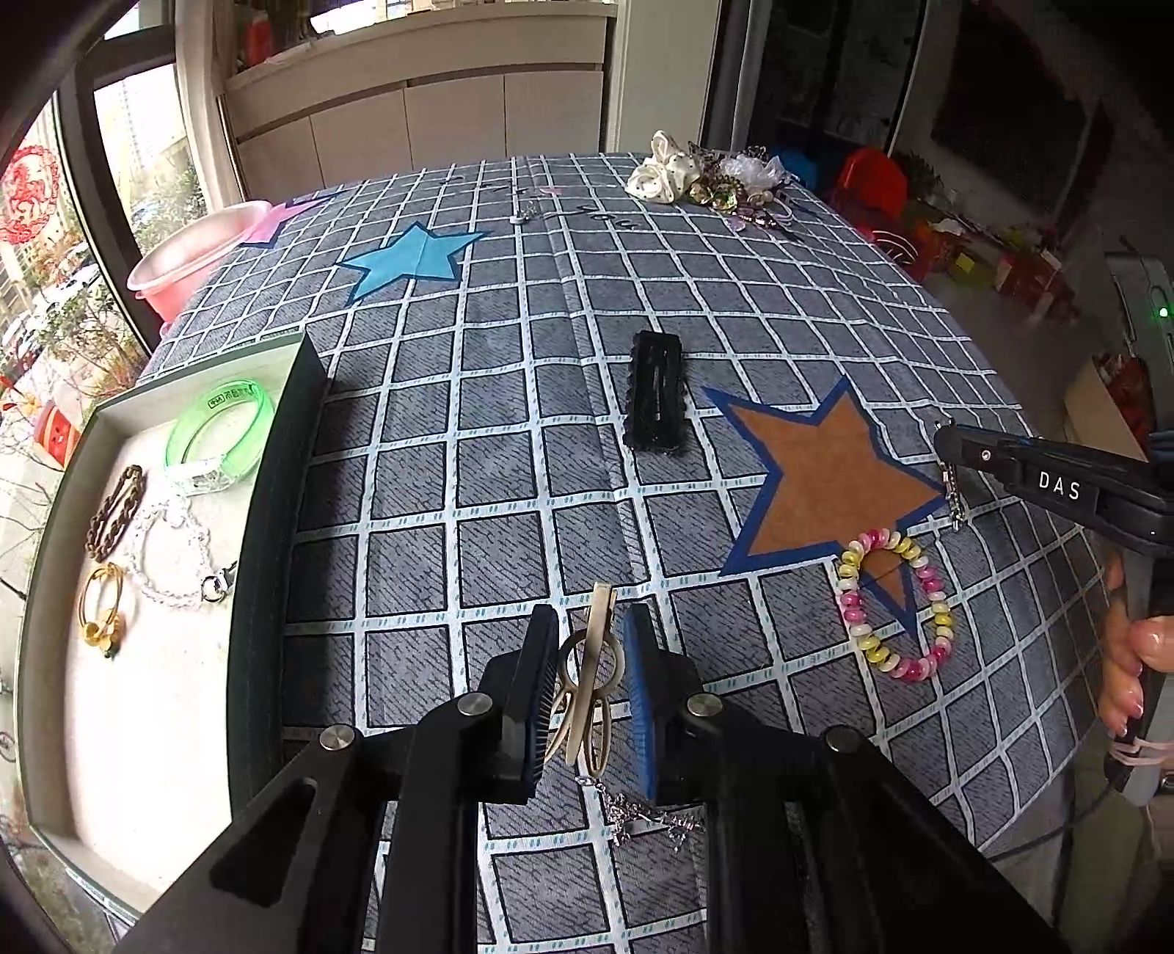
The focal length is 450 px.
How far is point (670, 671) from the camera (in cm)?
9.2
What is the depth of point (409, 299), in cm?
26.4
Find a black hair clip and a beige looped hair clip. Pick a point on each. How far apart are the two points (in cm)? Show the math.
Black hair clip: pixel (657, 401), depth ~ 21.6 cm
Beige looped hair clip: pixel (588, 683), depth ~ 11.9 cm
Offset in the image plane ~ 10.5 cm
Depth offset = 21.6 - 11.9 = 9.7 cm
Straight-line distance = sqrt(offset in the image plane**2 + depth offset**2) = sqrt(10.5**2 + 9.7**2) = 14.3 cm
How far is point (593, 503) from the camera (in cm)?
18.8
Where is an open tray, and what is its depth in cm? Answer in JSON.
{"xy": [279, 470], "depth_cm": 16.4}
